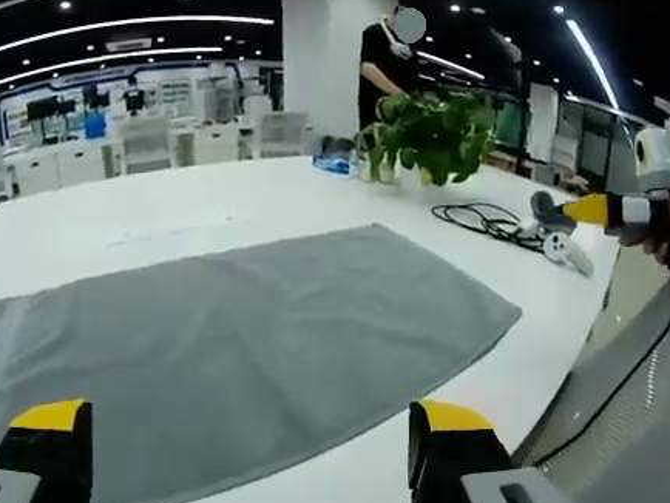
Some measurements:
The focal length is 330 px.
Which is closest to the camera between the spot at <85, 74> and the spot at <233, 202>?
the spot at <233, 202>
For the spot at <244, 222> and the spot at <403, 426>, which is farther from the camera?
the spot at <244, 222>
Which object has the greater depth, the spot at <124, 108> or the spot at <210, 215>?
the spot at <124, 108>
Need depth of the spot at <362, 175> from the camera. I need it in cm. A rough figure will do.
100 centimetres
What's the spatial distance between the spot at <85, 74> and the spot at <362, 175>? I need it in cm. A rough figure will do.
641 centimetres
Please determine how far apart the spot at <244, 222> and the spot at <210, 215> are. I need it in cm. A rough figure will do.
9 centimetres
